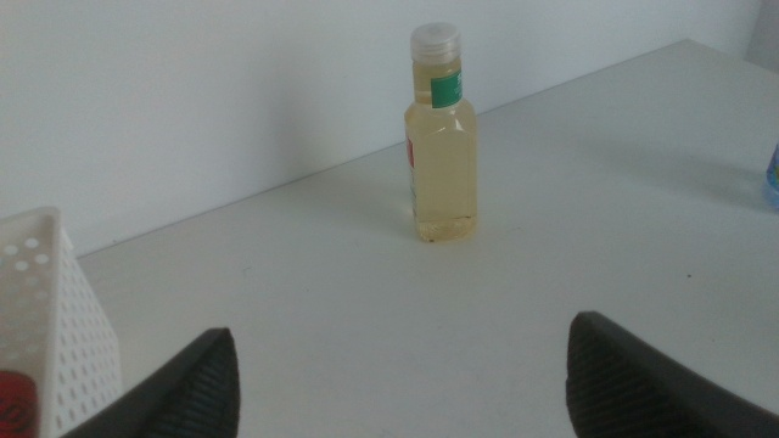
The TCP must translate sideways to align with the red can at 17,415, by 27.5 cm to the left.
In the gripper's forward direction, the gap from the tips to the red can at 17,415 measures 22.3 cm.
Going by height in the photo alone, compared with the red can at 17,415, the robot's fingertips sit higher.
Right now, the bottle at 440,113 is 36.4 cm from the gripper tips.
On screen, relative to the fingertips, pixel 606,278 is higher.
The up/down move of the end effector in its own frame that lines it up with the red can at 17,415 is 21.0 cm down.
